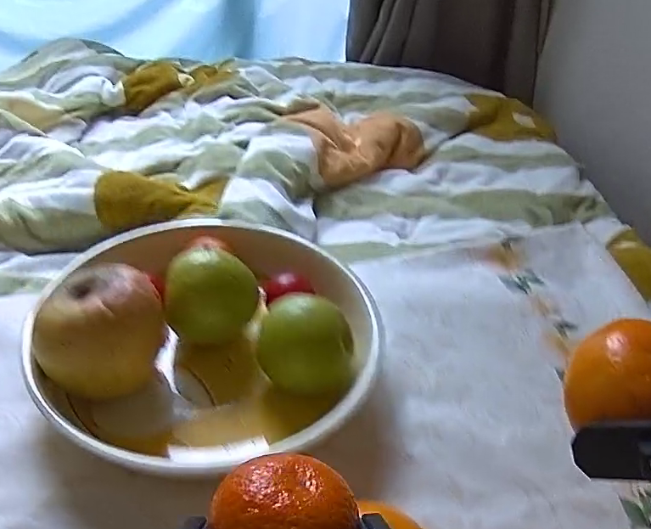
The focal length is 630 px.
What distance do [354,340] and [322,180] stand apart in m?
0.554

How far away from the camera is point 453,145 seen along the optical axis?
3.327ft

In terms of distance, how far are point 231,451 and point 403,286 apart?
0.600 feet

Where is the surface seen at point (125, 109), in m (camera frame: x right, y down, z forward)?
(-0.349, -0.288, 1.075)

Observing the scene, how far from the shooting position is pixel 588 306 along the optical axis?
42.8cm

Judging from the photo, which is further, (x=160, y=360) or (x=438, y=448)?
(x=160, y=360)

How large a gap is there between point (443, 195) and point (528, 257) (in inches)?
17.56

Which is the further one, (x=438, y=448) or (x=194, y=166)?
(x=194, y=166)

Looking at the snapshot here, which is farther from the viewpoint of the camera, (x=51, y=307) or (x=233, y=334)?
(x=233, y=334)

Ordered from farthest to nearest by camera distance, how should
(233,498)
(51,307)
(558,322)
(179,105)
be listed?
(179,105) > (558,322) > (51,307) > (233,498)

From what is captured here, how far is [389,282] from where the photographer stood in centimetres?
43.4

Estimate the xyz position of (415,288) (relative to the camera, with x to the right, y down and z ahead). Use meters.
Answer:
(0.061, 0.015, 0.428)

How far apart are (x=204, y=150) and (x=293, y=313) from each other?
657mm

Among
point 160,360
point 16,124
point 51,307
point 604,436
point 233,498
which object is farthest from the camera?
point 16,124

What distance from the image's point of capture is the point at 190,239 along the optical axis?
1.326 feet

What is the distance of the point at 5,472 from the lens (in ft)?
0.909

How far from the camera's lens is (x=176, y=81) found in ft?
3.719

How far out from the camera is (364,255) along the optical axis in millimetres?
767

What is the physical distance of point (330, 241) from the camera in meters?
0.798

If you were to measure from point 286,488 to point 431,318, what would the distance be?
0.956 ft

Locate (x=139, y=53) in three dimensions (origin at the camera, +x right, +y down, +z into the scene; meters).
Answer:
(-0.436, -0.527, 1.441)

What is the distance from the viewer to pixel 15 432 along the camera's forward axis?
0.298 meters
